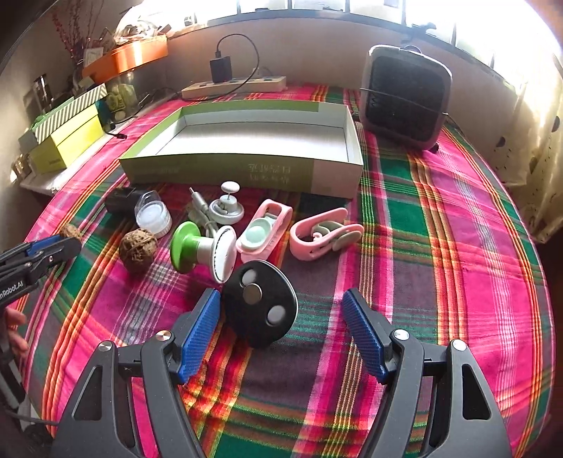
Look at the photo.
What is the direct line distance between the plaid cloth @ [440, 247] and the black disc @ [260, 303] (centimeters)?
approx 15 centimeters
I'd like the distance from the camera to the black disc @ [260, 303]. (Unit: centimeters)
Somewhere near 10 centimeters.
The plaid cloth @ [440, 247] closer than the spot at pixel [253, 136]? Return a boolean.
true
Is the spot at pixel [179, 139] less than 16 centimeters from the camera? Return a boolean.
false
